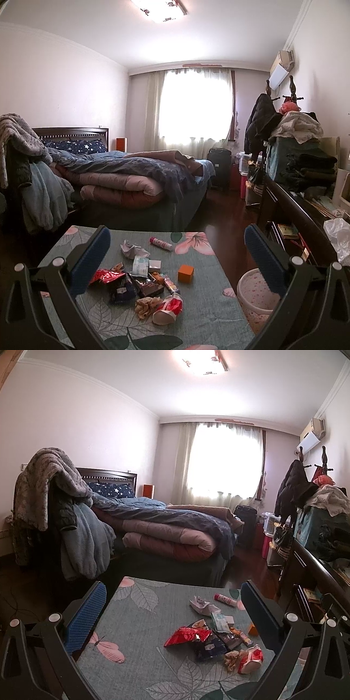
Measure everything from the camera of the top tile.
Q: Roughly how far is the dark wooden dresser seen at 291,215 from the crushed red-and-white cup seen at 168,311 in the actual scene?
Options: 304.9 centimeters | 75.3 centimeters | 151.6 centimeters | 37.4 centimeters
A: 75.3 centimeters
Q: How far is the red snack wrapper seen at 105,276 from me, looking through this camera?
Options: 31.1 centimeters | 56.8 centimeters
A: 31.1 centimeters
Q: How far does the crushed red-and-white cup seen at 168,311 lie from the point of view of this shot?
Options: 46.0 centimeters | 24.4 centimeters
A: 24.4 centimeters
